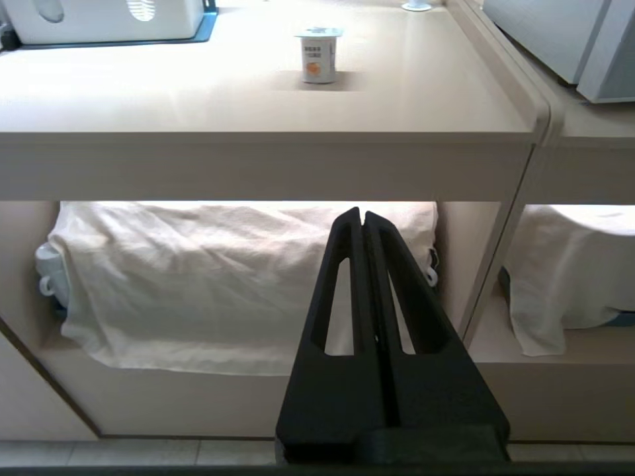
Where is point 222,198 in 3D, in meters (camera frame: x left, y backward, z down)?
(0.122, -0.558, -0.051)

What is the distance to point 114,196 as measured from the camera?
55.4 centimetres

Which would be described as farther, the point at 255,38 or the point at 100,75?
the point at 255,38

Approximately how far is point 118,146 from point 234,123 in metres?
0.137

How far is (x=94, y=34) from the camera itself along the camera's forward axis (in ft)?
2.281

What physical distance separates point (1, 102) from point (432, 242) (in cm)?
69.0

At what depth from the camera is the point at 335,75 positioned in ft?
1.883

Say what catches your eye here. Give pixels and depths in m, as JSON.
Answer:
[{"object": "cup", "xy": [318, 55], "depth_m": 0.553}]

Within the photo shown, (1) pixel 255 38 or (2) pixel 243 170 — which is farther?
(1) pixel 255 38

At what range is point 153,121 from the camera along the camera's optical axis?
0.504 metres

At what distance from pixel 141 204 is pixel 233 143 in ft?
1.408

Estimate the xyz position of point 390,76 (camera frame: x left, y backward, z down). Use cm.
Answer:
(-10.0, -59.0, -22.2)

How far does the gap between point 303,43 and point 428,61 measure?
19.8 centimetres

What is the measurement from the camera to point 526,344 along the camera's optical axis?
33.19 inches

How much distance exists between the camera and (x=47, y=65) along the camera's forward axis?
64.5 centimetres

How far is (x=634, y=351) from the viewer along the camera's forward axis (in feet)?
2.720

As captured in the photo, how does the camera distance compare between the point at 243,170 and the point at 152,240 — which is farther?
the point at 152,240

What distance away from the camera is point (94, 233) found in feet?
2.746
